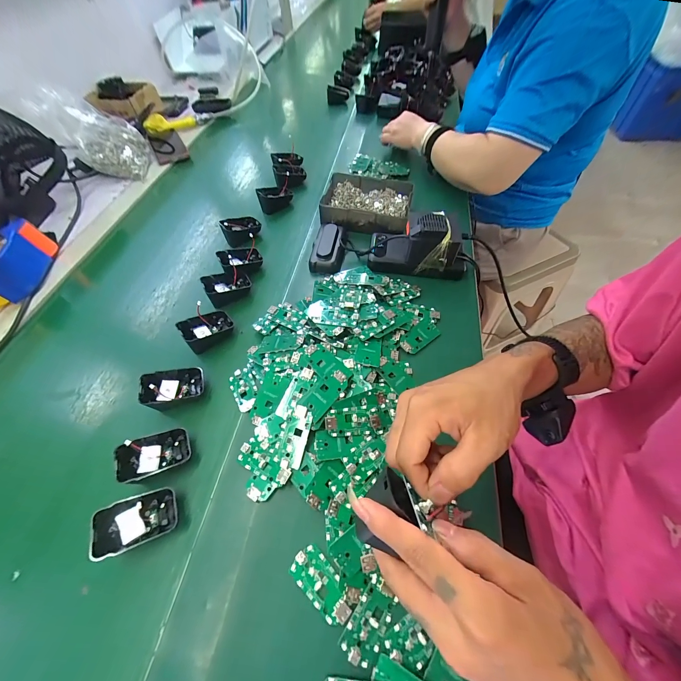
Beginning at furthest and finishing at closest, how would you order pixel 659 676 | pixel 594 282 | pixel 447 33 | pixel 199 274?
pixel 594 282 > pixel 447 33 > pixel 199 274 > pixel 659 676

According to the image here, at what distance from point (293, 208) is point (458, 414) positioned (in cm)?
55.1

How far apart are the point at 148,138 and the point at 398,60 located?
78.2cm

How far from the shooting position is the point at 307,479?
0.313 metres

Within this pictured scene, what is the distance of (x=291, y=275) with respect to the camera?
507 mm

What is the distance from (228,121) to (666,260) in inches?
42.53

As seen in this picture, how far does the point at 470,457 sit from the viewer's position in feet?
0.655

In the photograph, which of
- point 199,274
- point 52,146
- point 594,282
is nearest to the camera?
point 199,274

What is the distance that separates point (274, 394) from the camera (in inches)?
14.10

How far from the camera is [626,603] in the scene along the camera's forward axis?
0.269m

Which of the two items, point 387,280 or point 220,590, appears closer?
point 220,590

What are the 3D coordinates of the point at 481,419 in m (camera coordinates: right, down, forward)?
(0.098, 0.055, 0.208)

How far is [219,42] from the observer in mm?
1026

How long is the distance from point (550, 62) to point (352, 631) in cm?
77.7

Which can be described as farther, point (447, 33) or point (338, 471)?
point (447, 33)

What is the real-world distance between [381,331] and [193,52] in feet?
4.746

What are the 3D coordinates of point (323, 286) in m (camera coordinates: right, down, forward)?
(-0.027, -0.084, 0.466)

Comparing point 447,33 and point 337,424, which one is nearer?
point 337,424

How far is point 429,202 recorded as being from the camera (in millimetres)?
706

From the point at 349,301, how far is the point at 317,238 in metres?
0.162

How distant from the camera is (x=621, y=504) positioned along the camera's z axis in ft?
0.980

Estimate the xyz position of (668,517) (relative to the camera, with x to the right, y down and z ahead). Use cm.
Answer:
(28.5, 15.3, 25.8)

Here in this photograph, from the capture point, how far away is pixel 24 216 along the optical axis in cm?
64.8
